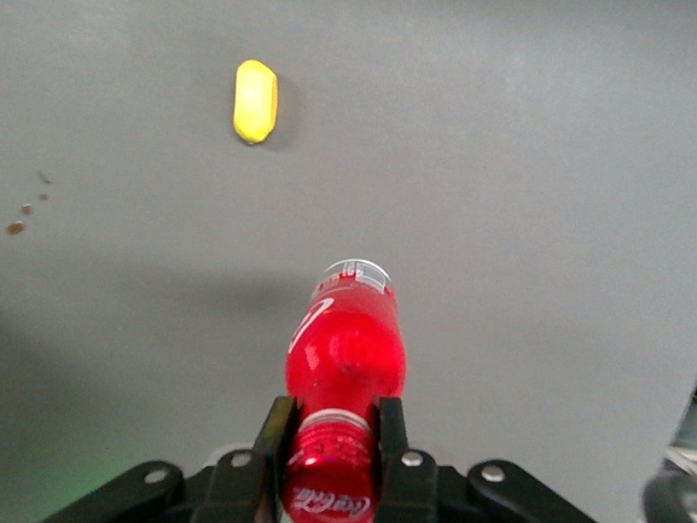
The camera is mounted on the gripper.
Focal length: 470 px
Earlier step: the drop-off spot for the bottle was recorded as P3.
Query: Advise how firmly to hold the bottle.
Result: Firmly, but without crushing it.
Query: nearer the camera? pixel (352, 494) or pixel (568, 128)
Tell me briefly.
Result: The closer one is pixel (352, 494).
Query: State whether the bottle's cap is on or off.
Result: On.
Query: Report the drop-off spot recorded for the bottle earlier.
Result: The recorded drop-off spot for the bottle was P3.
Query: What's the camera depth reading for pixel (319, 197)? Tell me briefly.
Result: Depth: 550 mm.
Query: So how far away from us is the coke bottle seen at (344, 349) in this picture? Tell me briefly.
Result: I'd estimate 162 mm.
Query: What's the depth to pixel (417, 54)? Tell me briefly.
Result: The depth is 514 mm.
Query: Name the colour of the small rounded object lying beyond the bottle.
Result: Yellow.
